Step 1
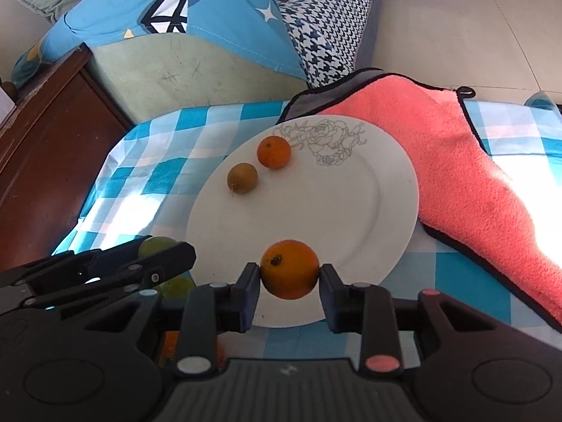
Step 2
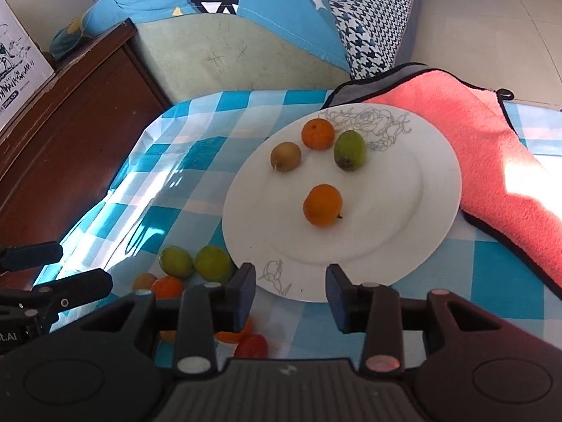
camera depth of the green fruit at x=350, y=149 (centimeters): 26
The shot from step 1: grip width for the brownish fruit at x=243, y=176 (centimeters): 3
